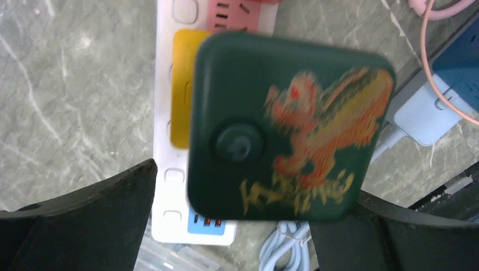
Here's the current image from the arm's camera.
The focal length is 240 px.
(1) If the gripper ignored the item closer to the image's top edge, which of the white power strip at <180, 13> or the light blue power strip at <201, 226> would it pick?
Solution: the light blue power strip
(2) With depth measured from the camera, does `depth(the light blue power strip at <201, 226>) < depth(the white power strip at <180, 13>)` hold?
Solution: no
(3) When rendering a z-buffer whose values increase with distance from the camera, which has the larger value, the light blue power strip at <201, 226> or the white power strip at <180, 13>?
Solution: the light blue power strip
